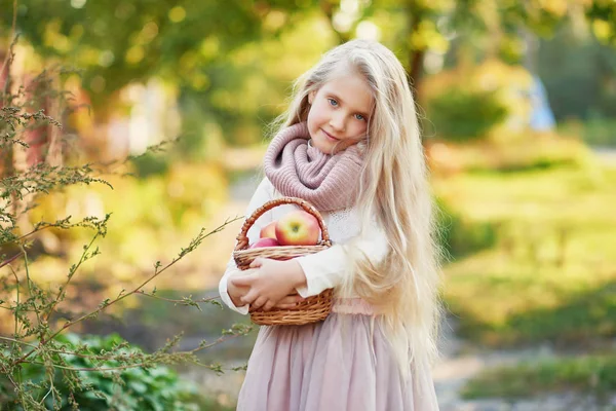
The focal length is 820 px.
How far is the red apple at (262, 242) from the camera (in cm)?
234.8
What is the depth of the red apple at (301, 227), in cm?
228.1
